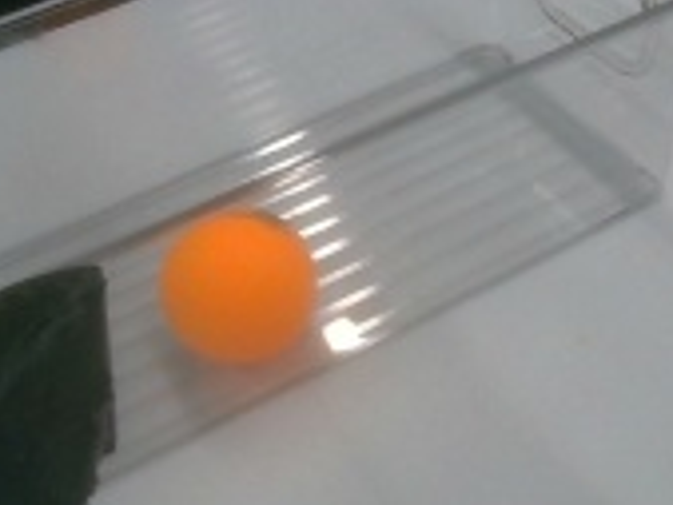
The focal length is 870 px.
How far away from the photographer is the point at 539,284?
245mm

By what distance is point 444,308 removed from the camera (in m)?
0.242

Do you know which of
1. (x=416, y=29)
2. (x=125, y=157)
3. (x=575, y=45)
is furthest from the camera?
(x=416, y=29)

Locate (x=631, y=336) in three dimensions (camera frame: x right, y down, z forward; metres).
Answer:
(0.079, 0.022, 0.230)

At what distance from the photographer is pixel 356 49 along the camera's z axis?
11.55 inches

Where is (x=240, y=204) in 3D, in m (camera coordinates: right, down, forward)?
(-0.020, -0.010, 0.182)

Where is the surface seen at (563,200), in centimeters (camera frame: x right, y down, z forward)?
(6.4, -1.5, 24.4)

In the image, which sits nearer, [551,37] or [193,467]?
[193,467]

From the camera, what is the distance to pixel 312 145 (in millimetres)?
292

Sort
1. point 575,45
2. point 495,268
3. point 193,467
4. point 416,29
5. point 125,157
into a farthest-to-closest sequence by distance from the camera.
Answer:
point 416,29
point 125,157
point 495,268
point 193,467
point 575,45

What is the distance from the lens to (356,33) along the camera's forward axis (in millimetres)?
290

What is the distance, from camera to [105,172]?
27.5 centimetres

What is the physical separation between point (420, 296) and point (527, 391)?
40mm

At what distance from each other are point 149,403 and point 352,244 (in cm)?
7.2

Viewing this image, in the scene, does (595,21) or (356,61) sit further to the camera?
(356,61)

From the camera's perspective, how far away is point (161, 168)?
28.5 cm

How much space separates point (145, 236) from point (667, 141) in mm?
152

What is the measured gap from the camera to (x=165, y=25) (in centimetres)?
25.3

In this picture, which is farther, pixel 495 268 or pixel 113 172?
pixel 113 172

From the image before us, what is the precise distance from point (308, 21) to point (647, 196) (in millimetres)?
119

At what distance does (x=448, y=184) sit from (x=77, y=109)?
11.5cm

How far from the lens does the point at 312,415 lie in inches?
8.88

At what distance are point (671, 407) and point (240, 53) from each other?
0.163 meters
